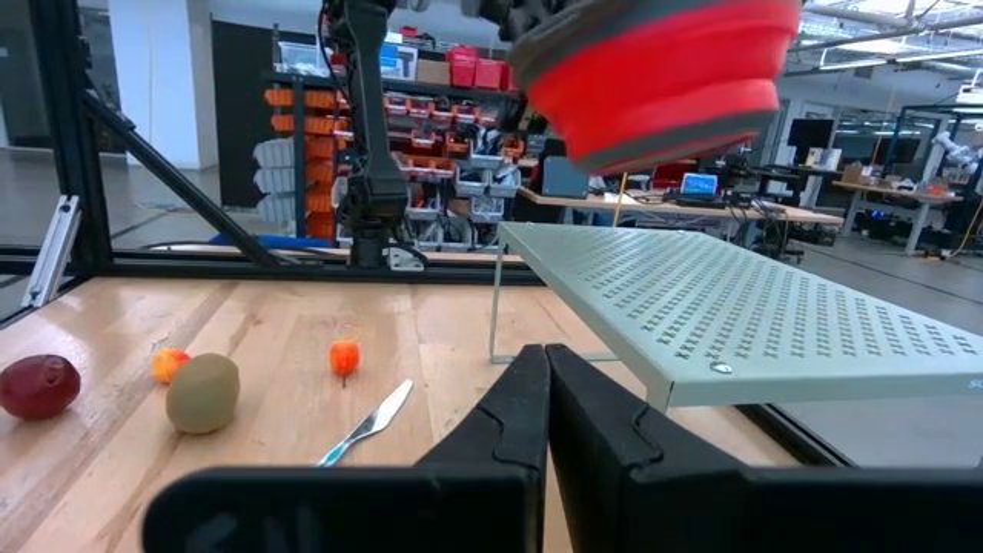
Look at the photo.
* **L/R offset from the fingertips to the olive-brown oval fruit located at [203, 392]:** Left by 8.9 in.
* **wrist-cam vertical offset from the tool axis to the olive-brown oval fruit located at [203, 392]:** Down by 6.0 in.
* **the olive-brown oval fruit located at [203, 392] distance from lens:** 14.3 in.
